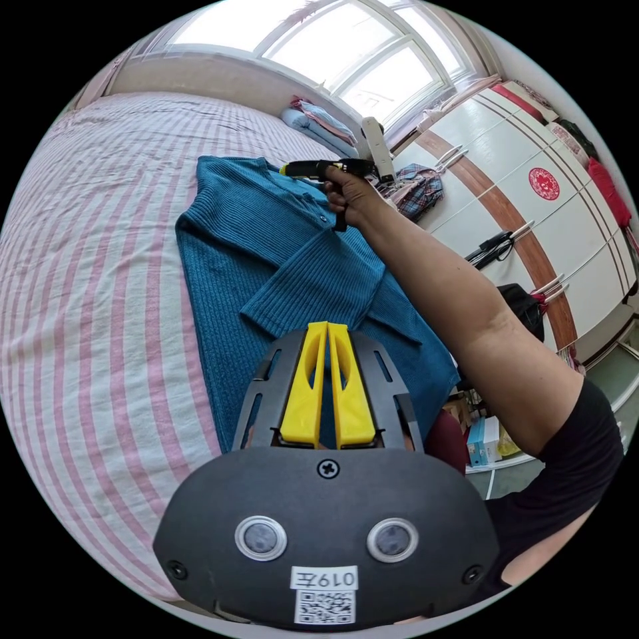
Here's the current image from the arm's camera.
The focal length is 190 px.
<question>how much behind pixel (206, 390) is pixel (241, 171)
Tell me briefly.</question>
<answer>How much farther pixel (241, 171) is than pixel (206, 390) from the camera: 19.3 centimeters.</answer>
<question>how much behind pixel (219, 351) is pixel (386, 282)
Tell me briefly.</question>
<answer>How much farther pixel (386, 282) is than pixel (219, 351) from the camera: 35.7 centimeters.</answer>
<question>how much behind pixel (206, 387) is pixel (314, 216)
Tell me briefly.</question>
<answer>How much farther pixel (314, 216) is than pixel (206, 387) from the camera: 29.2 centimeters.</answer>
